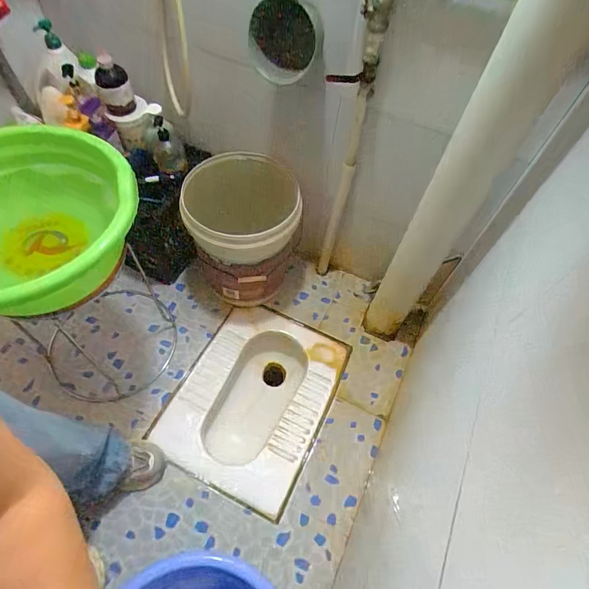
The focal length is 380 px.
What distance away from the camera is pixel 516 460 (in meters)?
0.92

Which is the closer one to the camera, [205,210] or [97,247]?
[97,247]

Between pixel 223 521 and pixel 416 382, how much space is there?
24.69 inches

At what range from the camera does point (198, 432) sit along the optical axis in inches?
40.88

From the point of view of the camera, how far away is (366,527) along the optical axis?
916mm

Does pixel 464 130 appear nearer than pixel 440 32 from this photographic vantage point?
No

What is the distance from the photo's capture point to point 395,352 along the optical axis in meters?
1.17

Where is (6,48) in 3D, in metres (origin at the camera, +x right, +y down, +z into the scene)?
(-0.812, -0.694, 1.075)

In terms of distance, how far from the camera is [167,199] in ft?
3.86

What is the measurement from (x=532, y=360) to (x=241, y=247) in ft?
2.49

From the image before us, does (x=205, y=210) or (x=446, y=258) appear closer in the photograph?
(x=446, y=258)

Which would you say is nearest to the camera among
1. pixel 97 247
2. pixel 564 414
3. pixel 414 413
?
pixel 97 247

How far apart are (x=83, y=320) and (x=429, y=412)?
3.469 ft

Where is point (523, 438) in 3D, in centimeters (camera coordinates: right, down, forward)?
(55.5, 35.0, 92.6)

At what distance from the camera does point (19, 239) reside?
749mm

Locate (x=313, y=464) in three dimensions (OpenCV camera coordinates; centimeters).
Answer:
(5.0, 44.9, 100.5)

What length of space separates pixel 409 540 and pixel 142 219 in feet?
3.81

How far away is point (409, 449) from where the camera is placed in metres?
1.00

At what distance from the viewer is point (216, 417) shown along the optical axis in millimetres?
1060

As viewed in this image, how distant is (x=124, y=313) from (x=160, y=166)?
468 mm

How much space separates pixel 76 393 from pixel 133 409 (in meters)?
0.17

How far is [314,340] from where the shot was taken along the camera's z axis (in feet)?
4.01

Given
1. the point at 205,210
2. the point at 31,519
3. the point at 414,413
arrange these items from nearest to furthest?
the point at 31,519 → the point at 414,413 → the point at 205,210
